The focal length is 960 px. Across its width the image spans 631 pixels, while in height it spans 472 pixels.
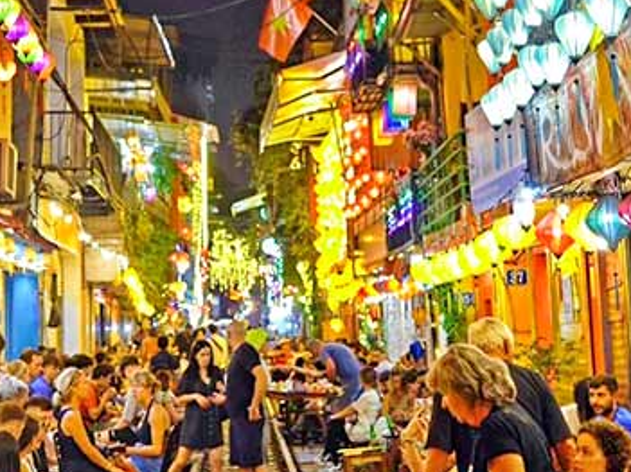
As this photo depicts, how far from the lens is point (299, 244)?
48.6 meters

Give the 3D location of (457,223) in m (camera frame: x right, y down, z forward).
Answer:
(2.72, -0.22, 18.86)

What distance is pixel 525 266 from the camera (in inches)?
750

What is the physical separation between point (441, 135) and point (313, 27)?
23.3 metres

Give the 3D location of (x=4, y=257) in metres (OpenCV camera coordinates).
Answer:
(-6.86, 0.47, 20.74)

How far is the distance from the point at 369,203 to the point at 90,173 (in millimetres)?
9441

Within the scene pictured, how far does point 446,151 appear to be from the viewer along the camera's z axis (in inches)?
832

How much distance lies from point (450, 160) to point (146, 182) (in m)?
18.9

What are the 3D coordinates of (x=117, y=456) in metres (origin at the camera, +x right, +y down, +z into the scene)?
(-2.31, 2.58, 10.91)

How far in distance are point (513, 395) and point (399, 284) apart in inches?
914

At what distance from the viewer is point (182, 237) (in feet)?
174

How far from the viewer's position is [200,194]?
63660 mm

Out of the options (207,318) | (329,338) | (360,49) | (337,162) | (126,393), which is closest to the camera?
(126,393)

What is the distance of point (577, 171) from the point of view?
11.9m

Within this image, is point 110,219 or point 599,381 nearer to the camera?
point 599,381

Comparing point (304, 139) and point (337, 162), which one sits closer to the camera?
point (337, 162)

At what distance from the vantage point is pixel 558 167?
12.6 m

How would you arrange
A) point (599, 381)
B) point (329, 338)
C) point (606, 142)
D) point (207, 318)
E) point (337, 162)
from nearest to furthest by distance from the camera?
point (599, 381) < point (606, 142) < point (337, 162) < point (329, 338) < point (207, 318)

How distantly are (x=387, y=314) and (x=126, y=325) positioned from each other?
637 inches

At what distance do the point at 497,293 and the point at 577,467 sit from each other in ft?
48.5

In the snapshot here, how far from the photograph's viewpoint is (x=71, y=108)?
1024 inches

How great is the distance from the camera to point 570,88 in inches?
485
